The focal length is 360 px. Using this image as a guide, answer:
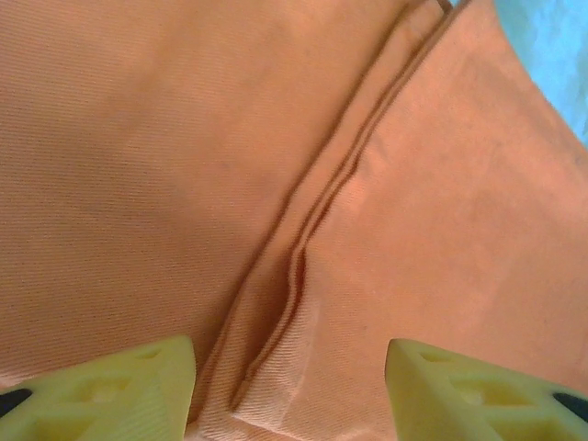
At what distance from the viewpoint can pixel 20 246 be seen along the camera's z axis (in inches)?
4.81

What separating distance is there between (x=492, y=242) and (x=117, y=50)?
9.00 inches

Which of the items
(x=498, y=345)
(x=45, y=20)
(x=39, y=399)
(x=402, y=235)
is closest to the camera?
(x=39, y=399)

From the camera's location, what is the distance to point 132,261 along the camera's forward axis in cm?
13.8

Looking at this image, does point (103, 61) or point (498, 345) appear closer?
point (103, 61)

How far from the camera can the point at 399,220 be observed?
0.623 ft

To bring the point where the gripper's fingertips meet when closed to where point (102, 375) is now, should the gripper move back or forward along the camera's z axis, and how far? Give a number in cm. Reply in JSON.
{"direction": "back", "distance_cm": 2.1}

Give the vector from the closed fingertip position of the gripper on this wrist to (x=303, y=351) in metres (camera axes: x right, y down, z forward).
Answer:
(0.006, 0.020, 0.060)

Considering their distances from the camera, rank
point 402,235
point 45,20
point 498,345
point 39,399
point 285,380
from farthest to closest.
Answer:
point 498,345 → point 402,235 → point 285,380 → point 45,20 → point 39,399

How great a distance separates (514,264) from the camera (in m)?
0.241

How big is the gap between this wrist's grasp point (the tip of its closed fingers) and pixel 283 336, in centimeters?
5.2

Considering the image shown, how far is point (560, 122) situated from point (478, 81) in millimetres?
93

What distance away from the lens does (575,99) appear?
0.262 metres

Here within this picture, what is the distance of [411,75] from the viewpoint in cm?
17.3

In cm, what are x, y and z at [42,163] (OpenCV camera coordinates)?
(-8.6, -2.1, 12.5)

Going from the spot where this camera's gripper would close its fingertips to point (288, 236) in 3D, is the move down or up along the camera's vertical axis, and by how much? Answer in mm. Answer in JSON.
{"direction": "up", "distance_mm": 29}

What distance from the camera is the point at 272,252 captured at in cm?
15.7

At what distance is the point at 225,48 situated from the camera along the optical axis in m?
0.142

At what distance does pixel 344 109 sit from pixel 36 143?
12.5 cm

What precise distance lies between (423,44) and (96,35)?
14.5 cm

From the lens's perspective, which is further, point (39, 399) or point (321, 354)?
point (321, 354)

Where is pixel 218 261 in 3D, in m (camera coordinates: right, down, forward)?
(-0.029, 0.016, 0.151)

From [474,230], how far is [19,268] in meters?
0.227

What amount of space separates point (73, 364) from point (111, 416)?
85 mm

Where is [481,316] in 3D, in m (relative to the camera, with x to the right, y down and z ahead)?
(0.123, 0.059, 0.228)

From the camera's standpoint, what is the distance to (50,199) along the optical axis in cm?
12.7

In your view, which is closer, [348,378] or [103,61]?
[103,61]
